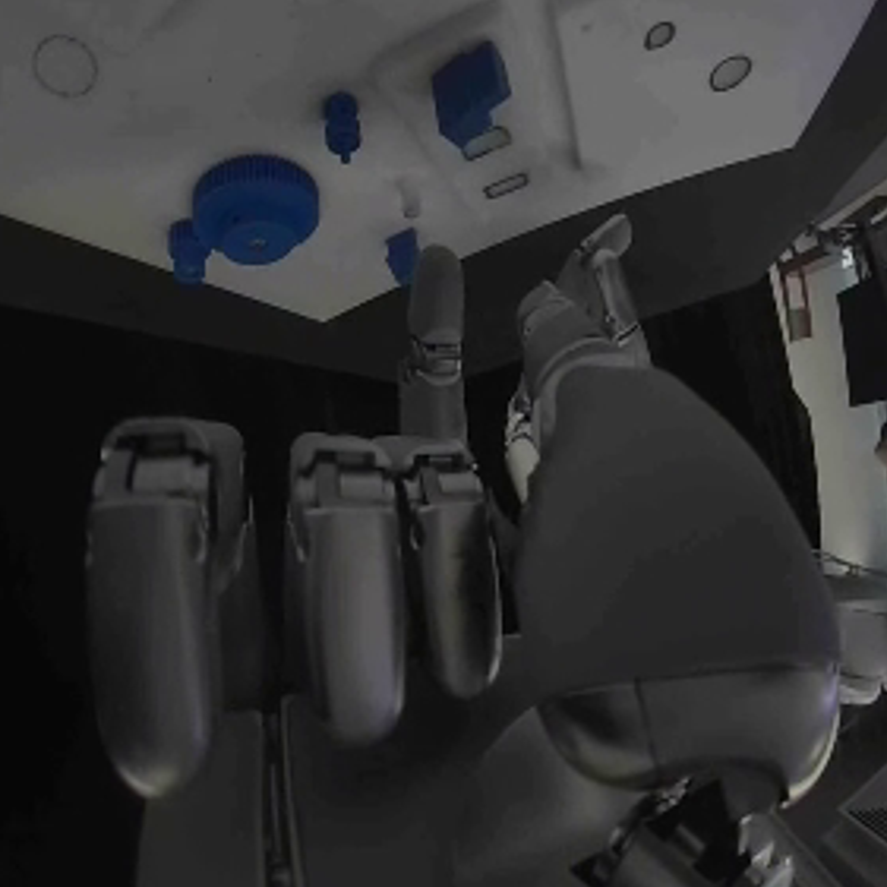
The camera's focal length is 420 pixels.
Question: If a detector's box slid from the round blue knob onto the blue block near x=468, y=83 by mistake, did it slide right or left?
1) left
2) right
Answer: 2

Question: Would the left-right distance between the blue block near x=468, y=83 and the round blue knob start shrinking if the blue block near x=468, y=83 rolled toward the right of the picture?
1) yes
2) no
Answer: 2

